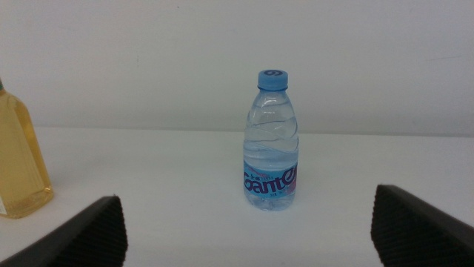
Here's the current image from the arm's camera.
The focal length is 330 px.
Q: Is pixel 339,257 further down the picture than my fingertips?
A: Yes.
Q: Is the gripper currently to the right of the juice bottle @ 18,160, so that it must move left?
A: Yes.
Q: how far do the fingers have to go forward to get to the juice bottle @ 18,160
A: Something like 24.2 centimeters.
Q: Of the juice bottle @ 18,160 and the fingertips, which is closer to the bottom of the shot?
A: The fingertips are nearer the bottom of the shot than the juice bottle @ 18,160.
